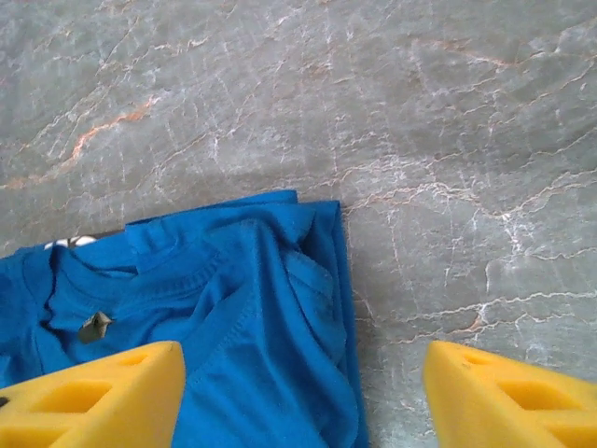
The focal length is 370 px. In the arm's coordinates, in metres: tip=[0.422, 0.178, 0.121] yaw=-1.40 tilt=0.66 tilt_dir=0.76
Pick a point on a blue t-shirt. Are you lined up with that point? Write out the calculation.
Blue t-shirt: at (241, 280)
Spot straight below the gripper: (382, 303)
Error right in the image ~ -0.063 m
Error up in the image ~ 0.013 m
Image right, in the arm's axes = (cos(yaw), sin(yaw)) = (cos(-1.40), sin(-1.40)) = (0.170, -0.985)
Image up, in the arm's axes = (-sin(yaw), cos(yaw)) = (0.985, 0.170)
Move = error right * image right + error up * image up = -0.063 * (0.170, -0.985) + 0.013 * (0.985, 0.170) = (0.002, 0.064) m
Target = tip + move = (0.422, 0.178) + (0.002, 0.064) = (0.424, 0.242) m
Length of the move = sqrt(0.002**2 + 0.064**2) = 0.064 m
Lined up (within 0.02 m)? 0.064 >= 0.02, so no
